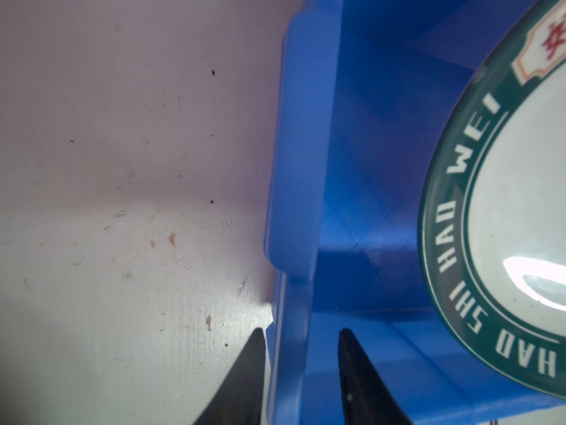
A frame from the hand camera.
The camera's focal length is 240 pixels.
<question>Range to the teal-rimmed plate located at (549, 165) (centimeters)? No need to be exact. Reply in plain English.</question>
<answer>Looking through the camera, the teal-rimmed plate located at (549, 165) is about 10 cm away.</answer>
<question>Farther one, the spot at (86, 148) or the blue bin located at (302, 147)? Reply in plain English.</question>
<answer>Of the spot at (86, 148) and the blue bin located at (302, 147), the camera is farther from the spot at (86, 148).</answer>
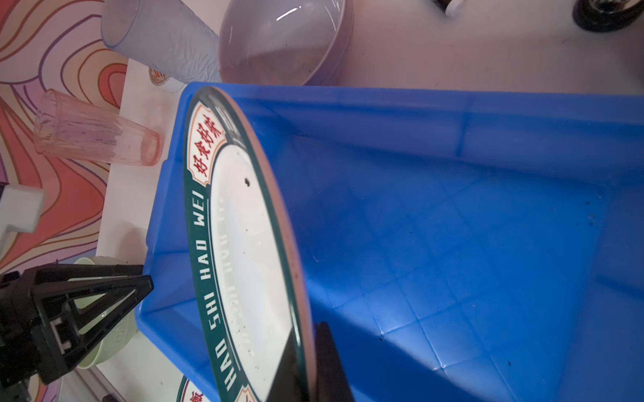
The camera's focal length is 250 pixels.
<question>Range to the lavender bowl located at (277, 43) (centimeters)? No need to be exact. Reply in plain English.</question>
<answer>Looking through the camera, the lavender bowl located at (277, 43) is about 31 cm away.</answer>
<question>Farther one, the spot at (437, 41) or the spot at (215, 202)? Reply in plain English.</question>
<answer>Of the spot at (437, 41) and the spot at (215, 202), the camera is farther from the spot at (437, 41).</answer>
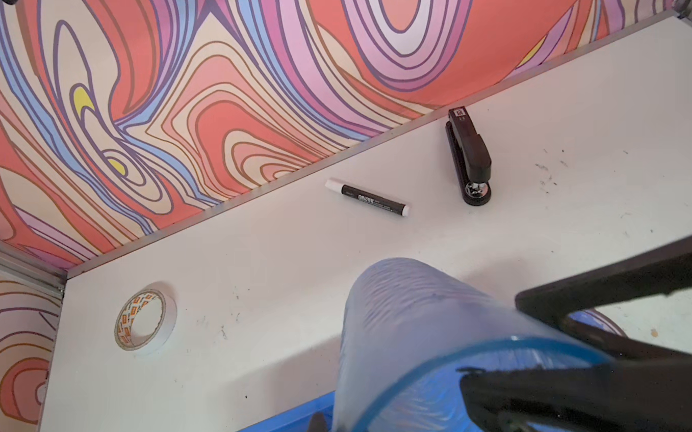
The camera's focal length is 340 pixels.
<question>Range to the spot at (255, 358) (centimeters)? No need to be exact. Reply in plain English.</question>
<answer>Looking through the camera, the spot at (255, 358) is about 45 cm away.</answer>
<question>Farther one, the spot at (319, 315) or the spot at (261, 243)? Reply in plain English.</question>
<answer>Of the spot at (319, 315) and the spot at (261, 243), the camera is farther from the spot at (261, 243).</answer>
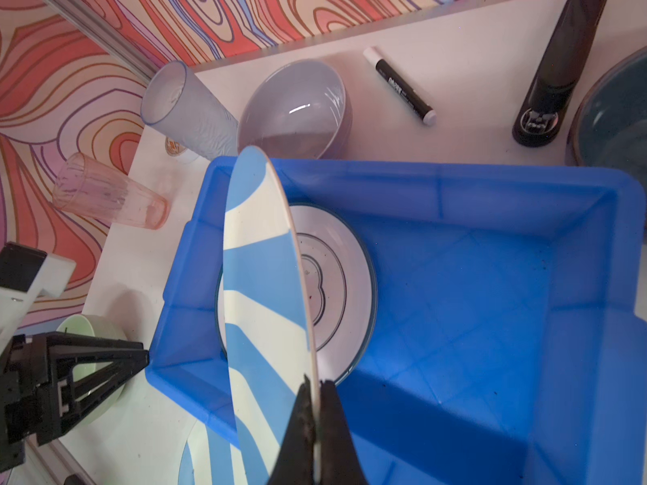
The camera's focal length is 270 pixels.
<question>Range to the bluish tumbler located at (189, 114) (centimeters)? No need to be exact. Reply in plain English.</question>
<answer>Looking through the camera, the bluish tumbler located at (189, 114) is about 32 cm away.</answer>
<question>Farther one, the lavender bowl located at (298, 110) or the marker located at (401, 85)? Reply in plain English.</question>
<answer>Of the lavender bowl located at (298, 110) and the marker located at (401, 85), the camera is farther from the lavender bowl.</answer>
